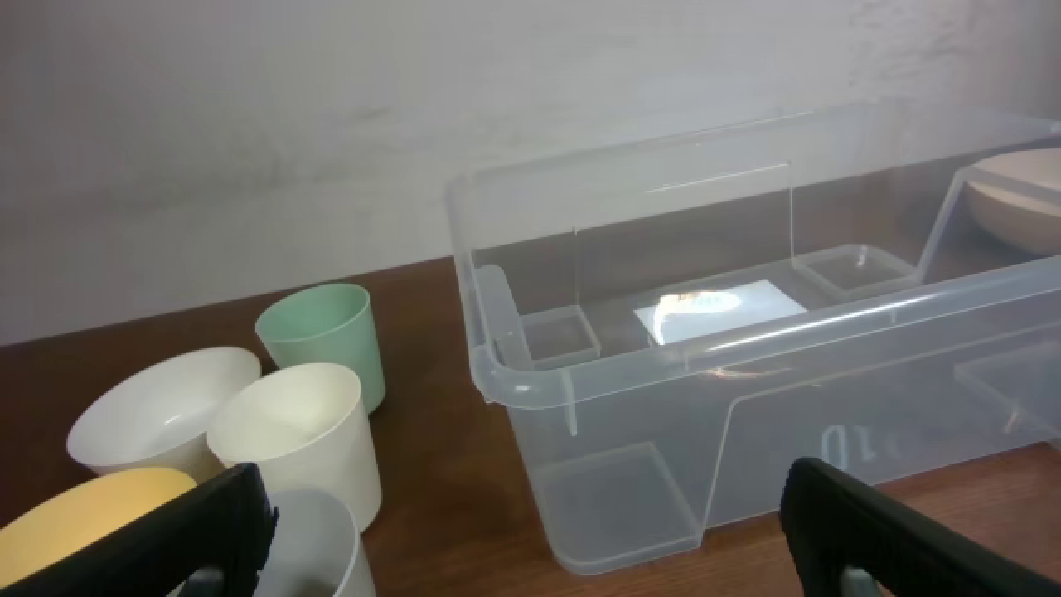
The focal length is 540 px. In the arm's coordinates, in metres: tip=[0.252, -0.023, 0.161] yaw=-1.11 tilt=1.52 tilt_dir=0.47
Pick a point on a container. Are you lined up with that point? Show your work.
Container: at (750, 300)
Spot straight below the gripper: below the image
Offset right in the image: about 0.161 m
Offset up in the image: about 0.326 m
Image right, in the arm's axes = (cos(yaw), sin(yaw)) = (cos(-1.11), sin(-1.11)) = (0.445, -0.896)
Image up, in the arm's axes = (-sin(yaw), cos(yaw)) = (0.896, 0.445)
Move = offset right * image right + offset up * image up = 0.161 * (0.445, -0.896) + 0.326 * (0.896, 0.445) = (0.364, 0.001) m
New position = tip + move = (0.252, -0.023) + (0.364, 0.001) = (0.616, -0.022) m
Distance to move = sqrt(0.364^2 + 0.001^2) = 0.364 m
Lined up (within 0.02 m)? 0.364 >= 0.02, so no
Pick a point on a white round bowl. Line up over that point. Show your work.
White round bowl: at (141, 425)
Spot straight below the gripper: below the image
Offset right in the image: about -0.315 m
Offset up in the image: about 0.234 m
Image right, in the arm's axes = (cos(yaw), sin(yaw)) = (cos(-1.11), sin(-1.11)) = (0.445, -0.896)
Image up, in the arm's axes = (-sin(yaw), cos(yaw)) = (0.896, 0.445)
Move = offset right * image right + offset up * image up = -0.315 * (0.445, -0.896) + 0.234 * (0.896, 0.445) = (0.069, 0.386) m
New position = tip + move = (0.252, -0.023) + (0.069, 0.386) = (0.321, 0.363) m
Distance to move = sqrt(0.069^2 + 0.386^2) = 0.392 m
Lined up before the move (within 0.02 m)? 0.392 >= 0.02, so no
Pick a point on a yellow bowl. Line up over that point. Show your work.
Yellow bowl: at (93, 508)
Spot straight below the gripper: below the image
Offset right in the image: about -0.266 m
Offset up in the image: about 0.137 m
Image right, in the arm's axes = (cos(yaw), sin(yaw)) = (cos(-1.11), sin(-1.11)) = (0.445, -0.896)
Image up, in the arm's axes = (-sin(yaw), cos(yaw)) = (0.896, 0.445)
Move = offset right * image right + offset up * image up = -0.266 * (0.445, -0.896) + 0.137 * (0.896, 0.445) = (0.004, 0.299) m
New position = tip + move = (0.252, -0.023) + (0.004, 0.299) = (0.256, 0.276) m
Distance to move = sqrt(0.004^2 + 0.299^2) = 0.299 m
Lined up before the move (within 0.02 m)? 0.299 >= 0.02, so no
